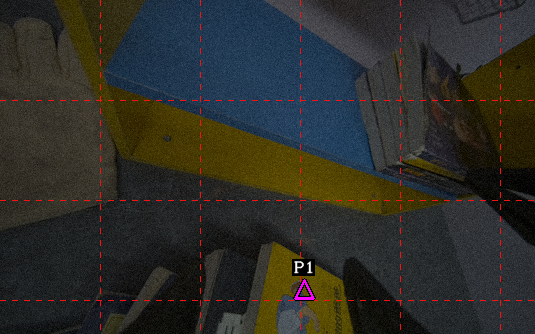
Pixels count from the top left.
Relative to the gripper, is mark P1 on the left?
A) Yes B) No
B
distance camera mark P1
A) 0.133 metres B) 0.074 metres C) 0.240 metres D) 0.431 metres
C
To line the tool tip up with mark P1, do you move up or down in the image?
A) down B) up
A
